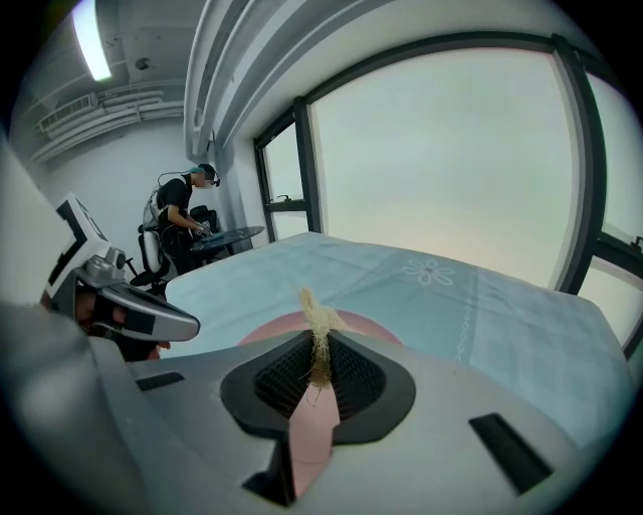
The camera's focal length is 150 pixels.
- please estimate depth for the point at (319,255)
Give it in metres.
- About 0.569 m from the camera.
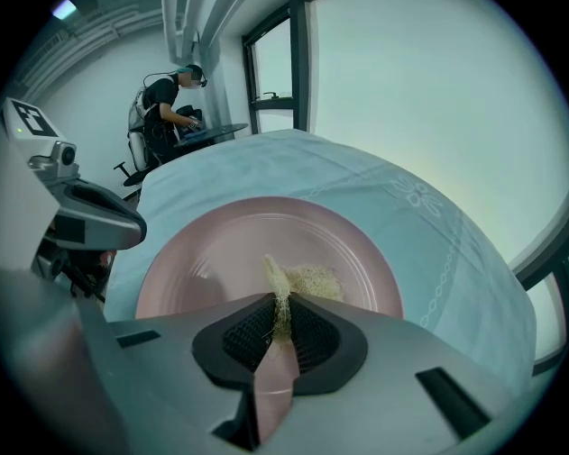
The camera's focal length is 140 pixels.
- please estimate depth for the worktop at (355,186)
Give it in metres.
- About 0.263 m from the camera.
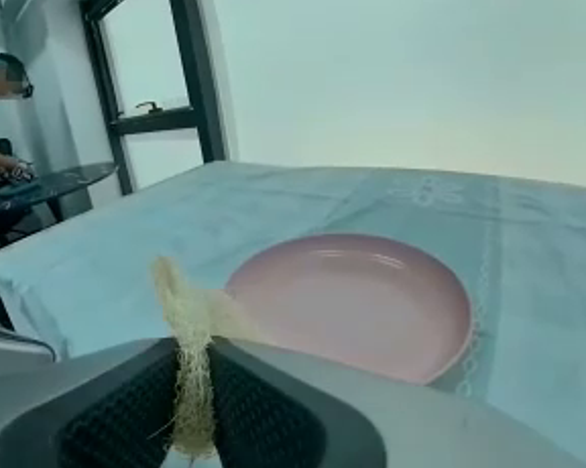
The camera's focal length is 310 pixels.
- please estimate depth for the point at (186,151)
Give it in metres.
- About 1.520 m from the camera.
